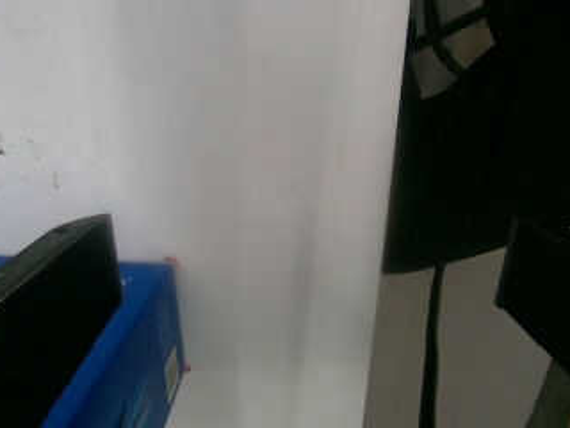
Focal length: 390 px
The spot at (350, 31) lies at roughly 0.22 m from the camera.
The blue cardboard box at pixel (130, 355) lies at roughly 0.20 m from the camera.
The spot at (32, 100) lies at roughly 0.23 m from the camera.
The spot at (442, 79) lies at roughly 0.78 m from the camera.
